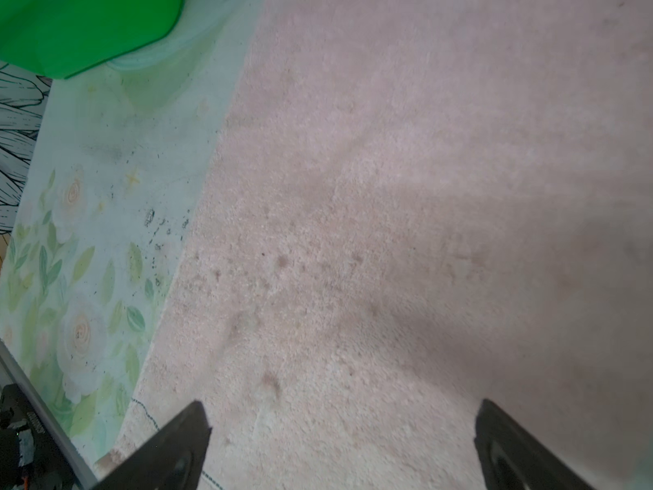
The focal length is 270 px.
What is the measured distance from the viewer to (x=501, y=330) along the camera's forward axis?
12.7 centimetres

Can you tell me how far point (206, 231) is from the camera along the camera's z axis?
0.798 feet

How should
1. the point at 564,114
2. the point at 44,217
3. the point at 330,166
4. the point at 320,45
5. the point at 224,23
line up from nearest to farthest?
the point at 564,114 < the point at 330,166 < the point at 320,45 < the point at 224,23 < the point at 44,217

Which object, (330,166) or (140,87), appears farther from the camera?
(140,87)

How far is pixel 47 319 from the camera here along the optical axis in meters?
0.370

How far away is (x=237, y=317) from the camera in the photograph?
212 mm

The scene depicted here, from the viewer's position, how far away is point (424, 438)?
13.6cm

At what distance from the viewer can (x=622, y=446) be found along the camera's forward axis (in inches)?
3.96

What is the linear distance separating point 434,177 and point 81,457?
0.427 metres

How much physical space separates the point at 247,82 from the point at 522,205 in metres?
0.230

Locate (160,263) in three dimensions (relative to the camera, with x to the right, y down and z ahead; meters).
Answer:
(-0.157, 0.018, 0.270)

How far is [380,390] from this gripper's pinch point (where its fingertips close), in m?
0.069

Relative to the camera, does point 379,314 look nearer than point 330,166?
Yes

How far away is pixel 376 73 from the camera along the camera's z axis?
7.25 inches

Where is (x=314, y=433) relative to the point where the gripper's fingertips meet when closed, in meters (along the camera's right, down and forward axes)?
(-0.011, 0.055, 0.075)

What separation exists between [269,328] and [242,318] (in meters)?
0.028

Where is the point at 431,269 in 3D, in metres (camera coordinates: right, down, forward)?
(0.058, 0.013, 0.148)

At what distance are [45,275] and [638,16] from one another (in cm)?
60.0

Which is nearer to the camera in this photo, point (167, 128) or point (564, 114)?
point (564, 114)

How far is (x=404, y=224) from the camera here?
0.522 ft

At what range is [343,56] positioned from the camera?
0.200 m

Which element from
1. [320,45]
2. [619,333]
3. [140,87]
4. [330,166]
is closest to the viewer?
[619,333]

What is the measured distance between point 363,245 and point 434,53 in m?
0.116

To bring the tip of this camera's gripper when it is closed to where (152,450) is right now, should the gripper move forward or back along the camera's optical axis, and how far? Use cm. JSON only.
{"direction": "back", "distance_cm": 2.1}

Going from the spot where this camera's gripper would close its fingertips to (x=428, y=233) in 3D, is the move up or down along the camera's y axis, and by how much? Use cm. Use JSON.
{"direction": "up", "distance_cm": 6.1}

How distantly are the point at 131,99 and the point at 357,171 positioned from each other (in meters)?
0.316

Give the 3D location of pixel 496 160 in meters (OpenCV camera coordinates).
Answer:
(0.090, -0.041, 0.141)
